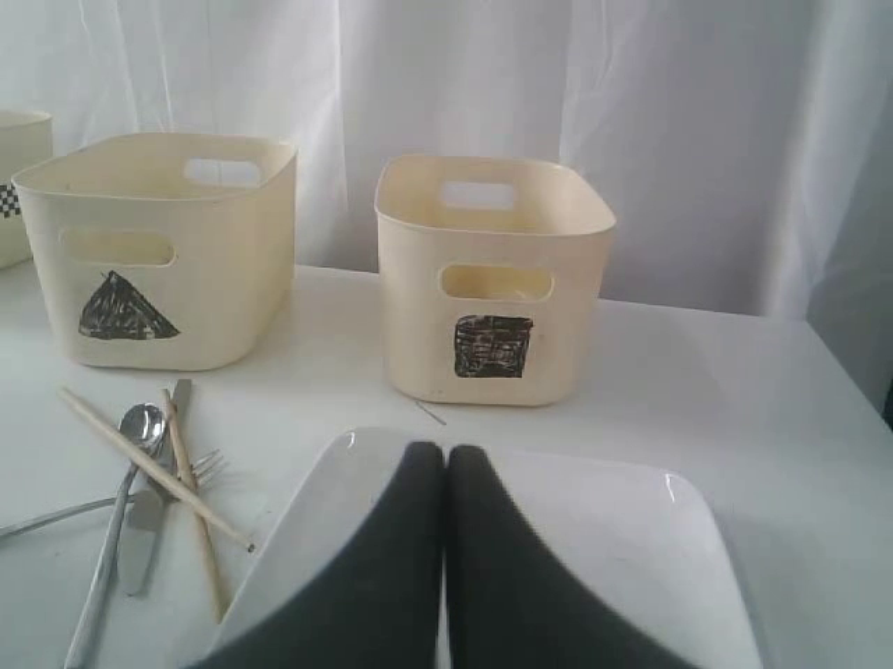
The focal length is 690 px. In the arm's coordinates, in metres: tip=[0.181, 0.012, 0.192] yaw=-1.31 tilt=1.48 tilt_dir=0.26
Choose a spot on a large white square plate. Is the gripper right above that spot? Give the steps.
Large white square plate: pixel (613, 558)
Where the gripper would land: below the picture
Error right in the picture: about 0.103 m
Error up in the picture: about 0.200 m
Picture right, in the arm's axes = (cos(yaw), sin(yaw)) = (cos(-1.31), sin(-1.31)) = (0.258, -0.966)
Picture up, in the arm's axes = (-sin(yaw), cos(yaw)) = (0.966, 0.258)
Move = error right * picture right + error up * picture up = 0.103 * (0.258, -0.966) + 0.200 * (0.966, 0.258) = (0.220, -0.048) m
New position = tip + move = (0.181, 0.012) + (0.220, -0.048) = (0.401, -0.036) m
Length of the move = sqrt(0.220^2 + (-0.048)^2) = 0.225 m
Lined up (within 0.02 m)? 0.225 >= 0.02, so no
